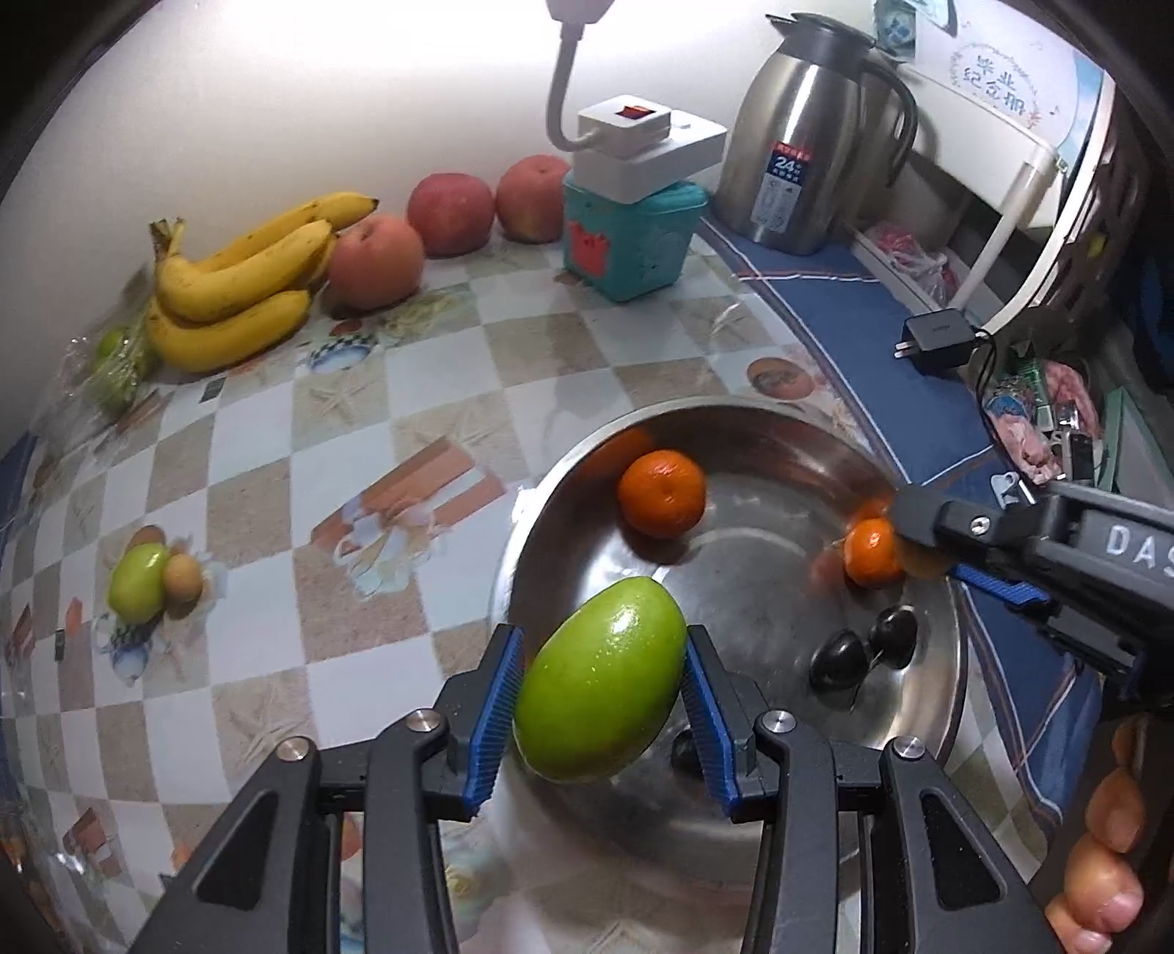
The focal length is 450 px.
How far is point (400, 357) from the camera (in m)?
0.26
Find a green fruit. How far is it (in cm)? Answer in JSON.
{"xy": [596, 697], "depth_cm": 9.5}
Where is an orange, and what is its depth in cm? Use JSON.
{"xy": [662, 488], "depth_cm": 19.6}
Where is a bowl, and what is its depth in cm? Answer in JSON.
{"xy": [789, 485], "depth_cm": 23.8}
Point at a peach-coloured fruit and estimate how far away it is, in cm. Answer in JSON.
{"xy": [527, 190], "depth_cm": 29.1}
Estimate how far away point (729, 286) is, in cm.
32.9
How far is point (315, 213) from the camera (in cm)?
24.3
